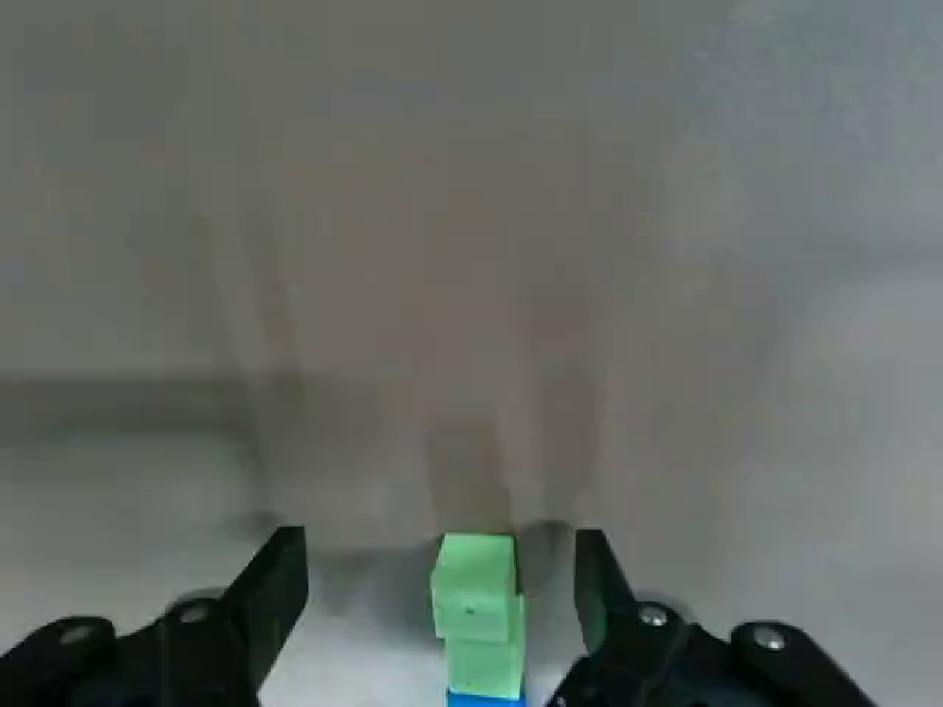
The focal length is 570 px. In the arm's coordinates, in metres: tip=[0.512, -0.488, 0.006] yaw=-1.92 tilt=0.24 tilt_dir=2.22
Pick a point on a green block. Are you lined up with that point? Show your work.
Green block: at (473, 575)
Going straight down, the gripper lands at: (443, 546)
Offset right in the picture: about 0.009 m
Offset up in the picture: about -0.002 m
Picture right, in the arm's axes = (cos(yaw), sin(yaw)) = (cos(-1.92), sin(-1.92)) = (-0.342, -0.940)
Picture up, in the arm's axes = (-sin(yaw), cos(yaw)) = (0.940, -0.342)
Move = offset right * picture right + offset up * picture up = 0.009 * (-0.342, -0.940) + (-0.002) * (0.940, -0.342) = (-0.005, -0.008) m
New position = tip + move = (0.512, -0.488) + (-0.005, -0.008) = (0.507, -0.496) m
Length of the move = sqrt((-0.005)^2 + (-0.008)^2) = 0.009 m
Lined up (within 0.02 m)? 0.009 < 0.02, so yes
